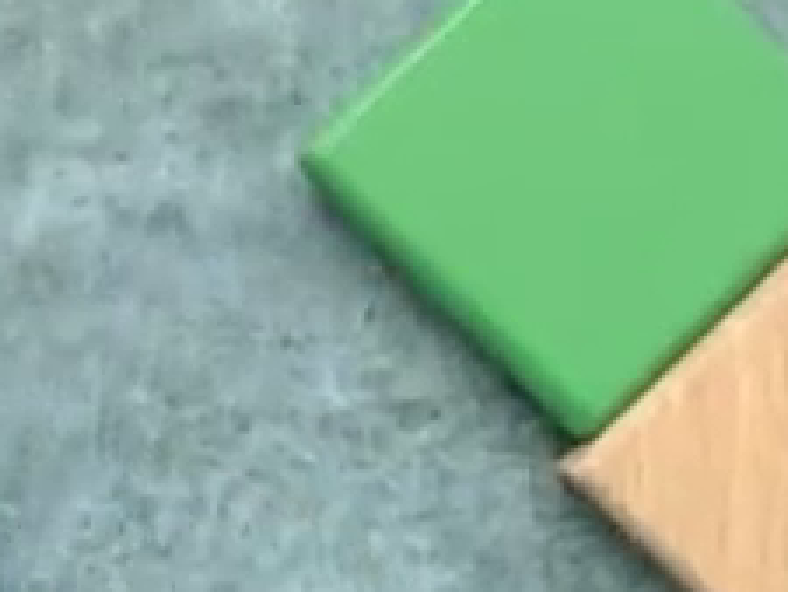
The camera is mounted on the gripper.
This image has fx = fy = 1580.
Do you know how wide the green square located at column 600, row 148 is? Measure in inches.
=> Around 1.4 in, I'd say.
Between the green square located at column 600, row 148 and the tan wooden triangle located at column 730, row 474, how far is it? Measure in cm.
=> Estimated: 2.9 cm.
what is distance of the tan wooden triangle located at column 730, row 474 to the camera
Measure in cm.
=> Estimated at 13.1 cm.
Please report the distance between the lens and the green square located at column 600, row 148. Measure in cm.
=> Approximately 13.2 cm.
